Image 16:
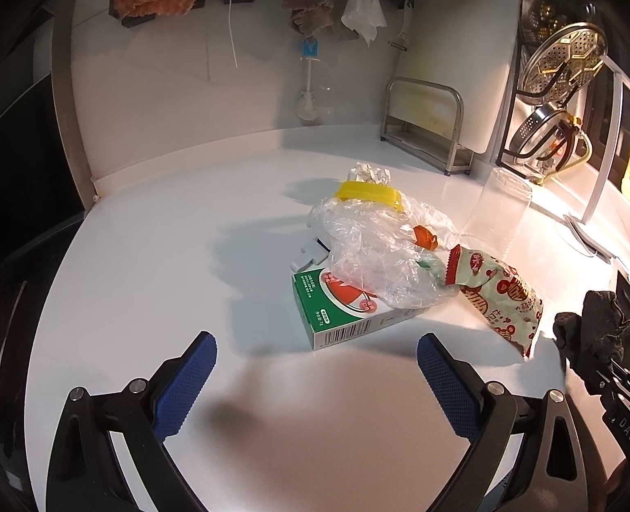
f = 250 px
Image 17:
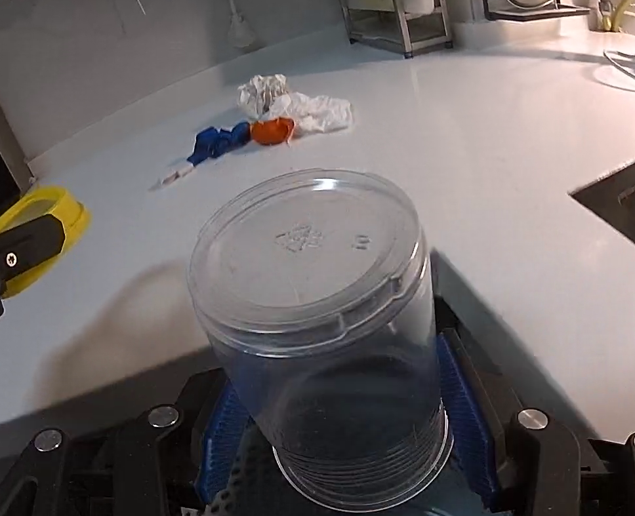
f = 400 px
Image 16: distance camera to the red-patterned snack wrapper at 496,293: 14.6 centimeters
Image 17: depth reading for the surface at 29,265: 13.7 centimeters
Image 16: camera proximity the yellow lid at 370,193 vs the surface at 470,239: the yellow lid at 370,193
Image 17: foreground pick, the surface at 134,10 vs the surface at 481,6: the surface at 481,6
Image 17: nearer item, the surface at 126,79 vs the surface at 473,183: the surface at 473,183
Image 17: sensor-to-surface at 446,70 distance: 43.3 centimeters
